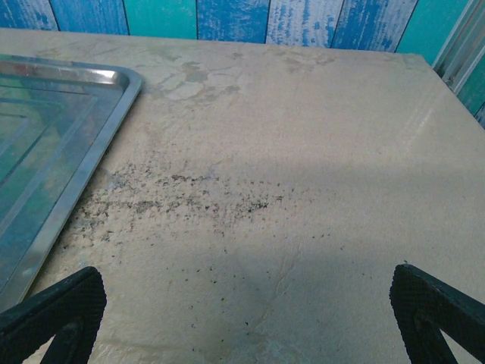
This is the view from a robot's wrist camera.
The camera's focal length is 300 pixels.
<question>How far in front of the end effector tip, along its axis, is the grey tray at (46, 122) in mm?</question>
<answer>The grey tray at (46, 122) is 188 millimeters ahead.</answer>
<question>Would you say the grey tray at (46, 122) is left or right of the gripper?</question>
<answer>Hmm, left.</answer>
